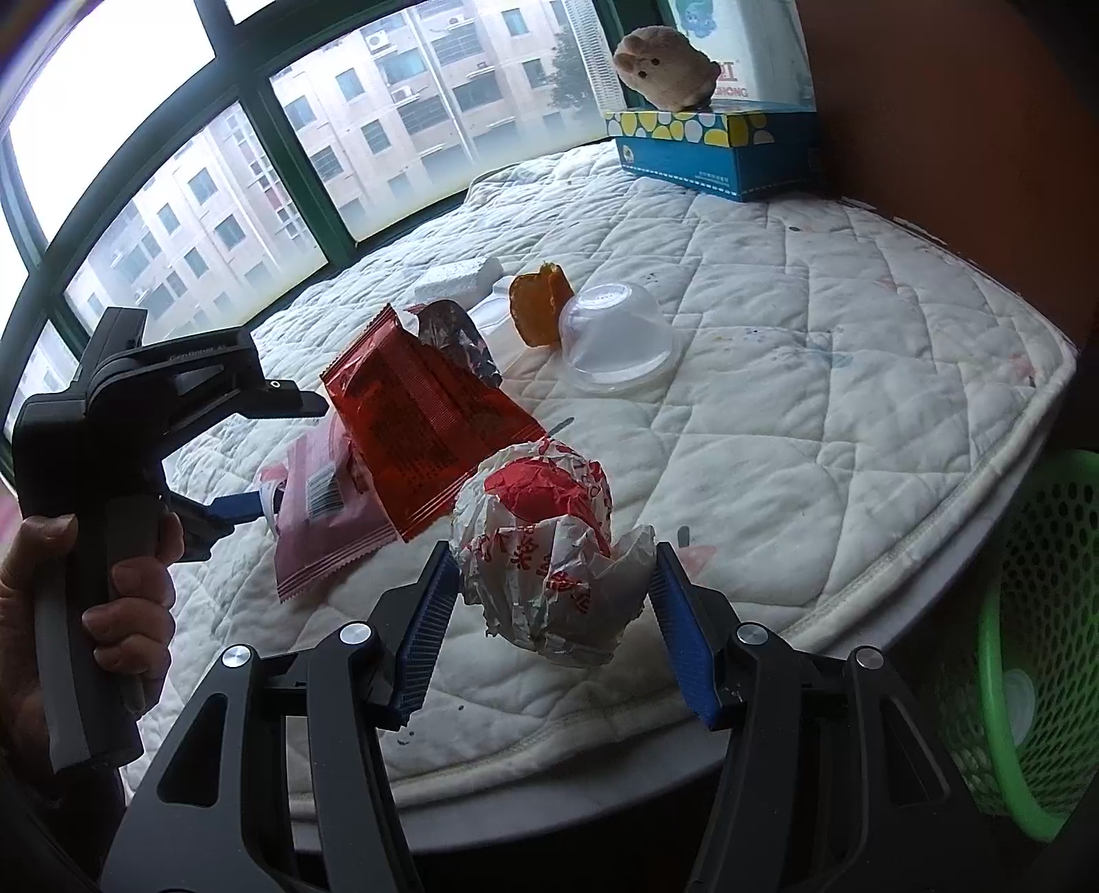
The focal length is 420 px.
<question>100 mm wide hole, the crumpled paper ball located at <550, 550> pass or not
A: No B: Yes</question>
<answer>B: Yes</answer>
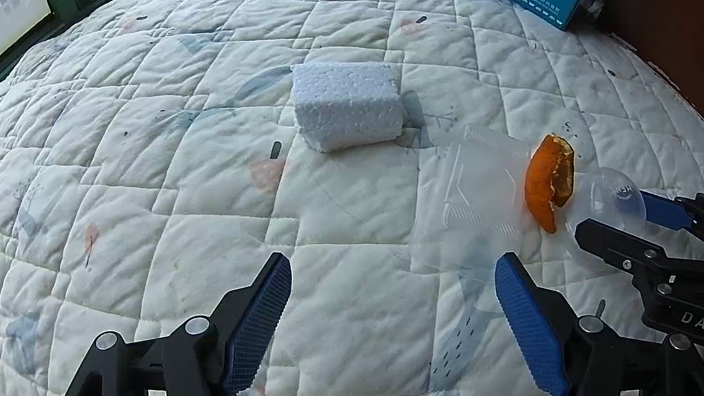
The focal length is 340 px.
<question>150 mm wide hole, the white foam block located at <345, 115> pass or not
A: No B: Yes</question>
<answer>B: Yes</answer>
